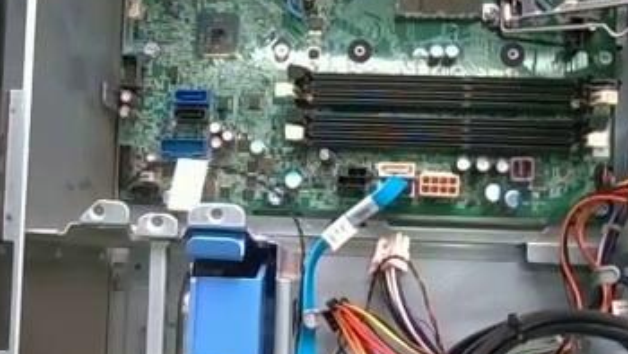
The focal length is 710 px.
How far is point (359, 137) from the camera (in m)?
0.348
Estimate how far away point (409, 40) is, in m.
0.356
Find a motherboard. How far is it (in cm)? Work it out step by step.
Pixel: (331, 40)
Endpoints: (126, 12), (593, 12)
Size in the image = 593 - 126 = 467 px
Actual size ≈ 23.0 cm
Distance from the camera = focal length · actual size / size in the image = 710 · 23.0 / 467 = 35.0 cm
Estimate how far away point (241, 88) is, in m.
0.360
